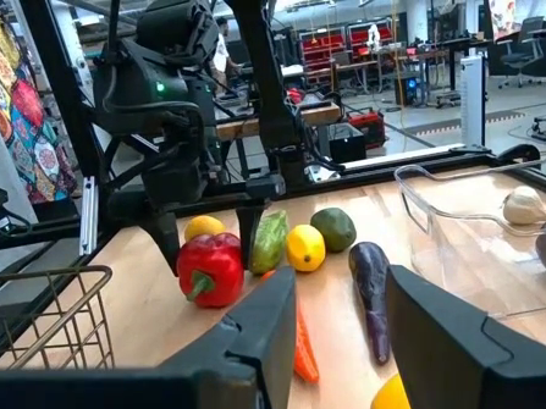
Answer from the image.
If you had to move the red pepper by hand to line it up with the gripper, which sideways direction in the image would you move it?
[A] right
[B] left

[A] right

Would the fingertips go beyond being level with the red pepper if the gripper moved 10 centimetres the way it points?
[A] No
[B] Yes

[A] No

